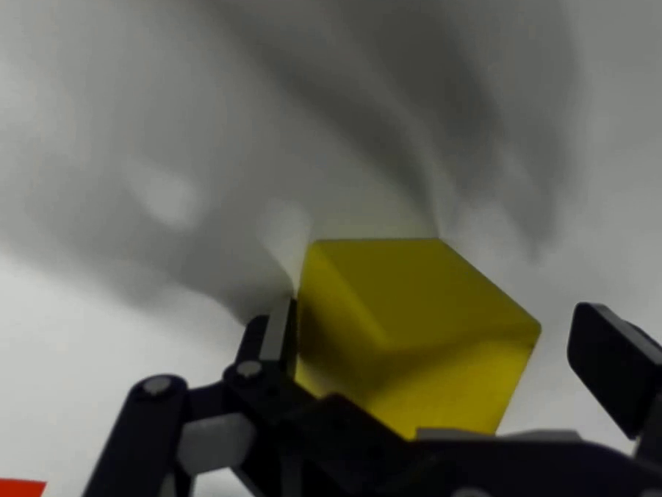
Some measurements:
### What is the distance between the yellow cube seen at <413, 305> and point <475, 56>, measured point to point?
7.2 cm

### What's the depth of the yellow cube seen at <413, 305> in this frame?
12.9 cm

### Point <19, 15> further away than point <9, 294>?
no

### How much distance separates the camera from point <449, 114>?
14.7 cm

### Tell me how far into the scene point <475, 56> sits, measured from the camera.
14.1 cm

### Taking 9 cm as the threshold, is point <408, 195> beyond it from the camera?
yes

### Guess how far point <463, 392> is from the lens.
13.0 cm

